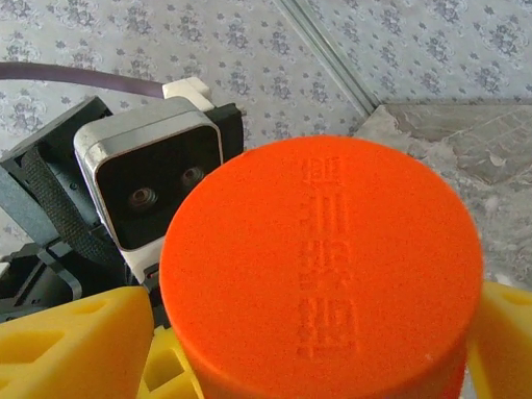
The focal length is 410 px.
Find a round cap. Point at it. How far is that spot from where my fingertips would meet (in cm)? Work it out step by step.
Where the fingertips would meet: at (303, 303), depth ≈ 9.3 cm
Round cap: at (322, 264), depth ≈ 6.7 cm
Ahead = object depth − fingertip depth = 6.7 − 9.3 = -2.6 cm
Right of the fingertips ≈ 0.3 cm
Down from the fingertips ≈ -1.7 cm
Total distance = √(ahead² + right² + down²) = √((-2.6)² + 0.3² + (-1.7)²) = 3.1 cm
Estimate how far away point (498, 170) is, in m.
0.505
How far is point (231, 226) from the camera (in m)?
0.073
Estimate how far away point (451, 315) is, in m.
0.060
